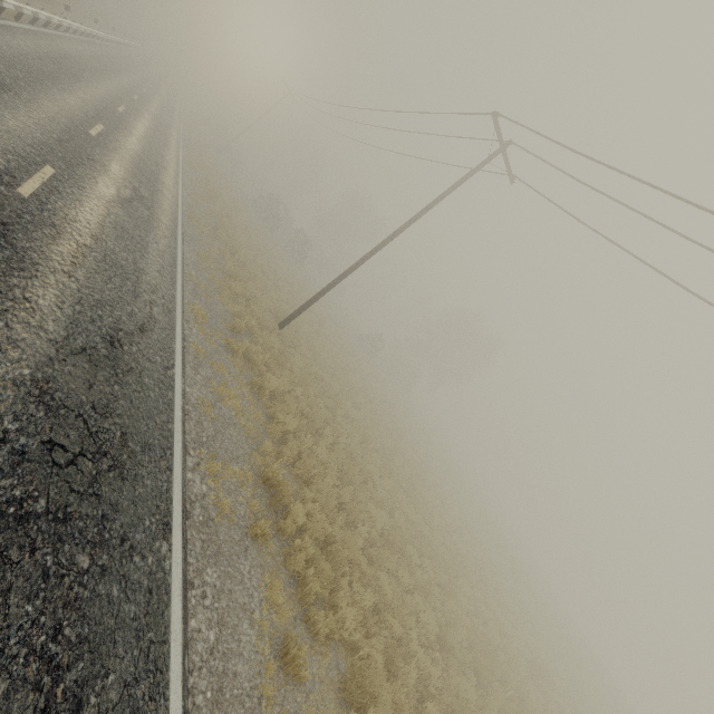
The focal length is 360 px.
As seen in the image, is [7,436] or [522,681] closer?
[7,436]

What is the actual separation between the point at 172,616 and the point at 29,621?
4.93ft

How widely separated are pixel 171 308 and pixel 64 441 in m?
5.31

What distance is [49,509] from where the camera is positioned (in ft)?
12.5

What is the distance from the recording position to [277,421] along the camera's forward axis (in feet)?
31.7

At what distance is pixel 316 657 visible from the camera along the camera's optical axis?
587cm

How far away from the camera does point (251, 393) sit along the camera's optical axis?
10.2 metres

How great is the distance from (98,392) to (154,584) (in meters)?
2.85

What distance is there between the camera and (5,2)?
11797 mm

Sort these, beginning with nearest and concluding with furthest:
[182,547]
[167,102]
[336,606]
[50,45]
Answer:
[182,547]
[336,606]
[50,45]
[167,102]

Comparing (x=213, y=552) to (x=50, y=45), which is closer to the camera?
(x=213, y=552)

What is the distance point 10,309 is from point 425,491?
60.3 ft

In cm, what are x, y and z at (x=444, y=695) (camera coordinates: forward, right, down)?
(757, 186, 718)

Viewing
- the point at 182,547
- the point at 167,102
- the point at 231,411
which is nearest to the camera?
the point at 182,547

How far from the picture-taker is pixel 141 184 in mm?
13148

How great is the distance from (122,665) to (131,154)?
56.2ft

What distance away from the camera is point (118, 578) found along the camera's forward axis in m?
3.97

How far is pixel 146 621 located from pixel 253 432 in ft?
16.0

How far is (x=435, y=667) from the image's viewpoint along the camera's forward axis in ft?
25.8

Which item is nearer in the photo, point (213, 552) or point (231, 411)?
point (213, 552)

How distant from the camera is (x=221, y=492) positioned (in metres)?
6.44
